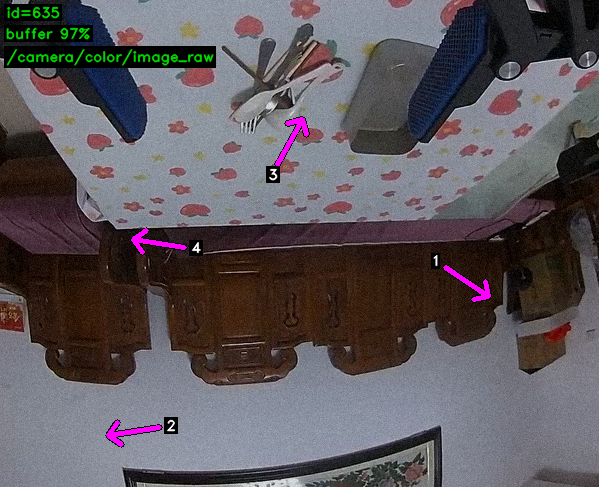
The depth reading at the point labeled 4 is 1.1m.
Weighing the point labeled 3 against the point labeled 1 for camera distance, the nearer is the point labeled 3.
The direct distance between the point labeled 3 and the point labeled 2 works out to 1.7m.
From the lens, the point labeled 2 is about 1.2m away.
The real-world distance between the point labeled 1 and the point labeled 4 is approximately 2.1m.
